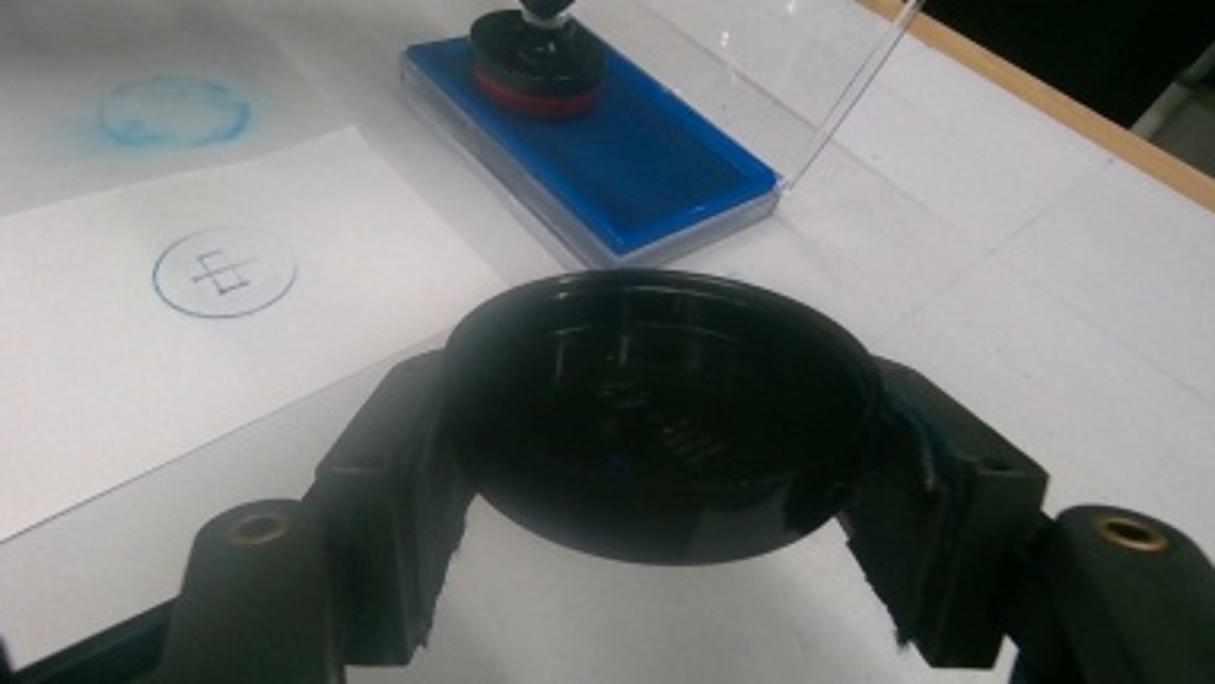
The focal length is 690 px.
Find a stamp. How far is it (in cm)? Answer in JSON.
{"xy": [539, 62], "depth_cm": 25.1}
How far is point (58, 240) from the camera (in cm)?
20.1
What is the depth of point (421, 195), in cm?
24.3
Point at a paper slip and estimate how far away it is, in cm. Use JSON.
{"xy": [74, 367], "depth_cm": 17.7}
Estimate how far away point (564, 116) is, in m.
0.26
